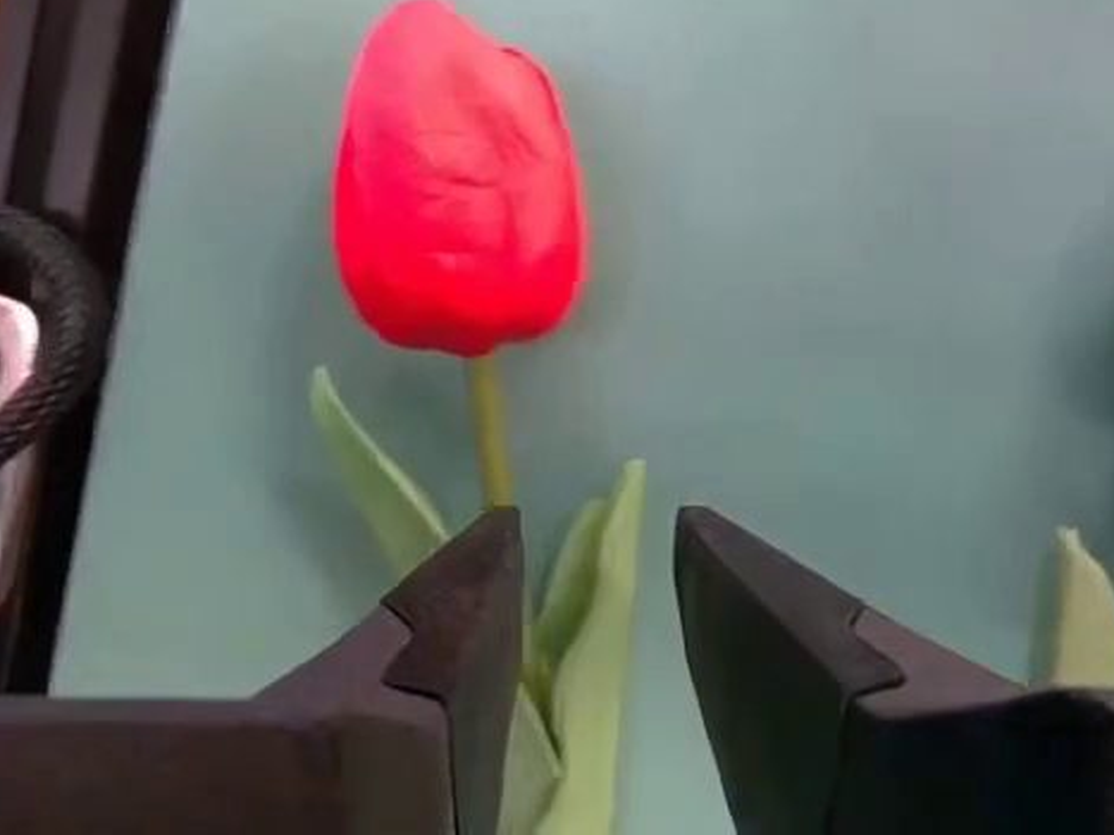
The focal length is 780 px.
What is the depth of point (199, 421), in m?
0.119
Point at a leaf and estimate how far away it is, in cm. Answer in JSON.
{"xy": [592, 669], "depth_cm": 11.2}
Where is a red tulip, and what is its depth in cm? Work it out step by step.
Pixel: (461, 218)
Edges: (337, 177), (578, 177)
Size in the image = 578 - 337 = 241 px
Real size ~ 2.8 cm
Depth = focal length * real size / size in the image = 780 * 2.8 / 241 = 9.1 cm
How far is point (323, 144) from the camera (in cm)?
11.2
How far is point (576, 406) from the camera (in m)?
0.116
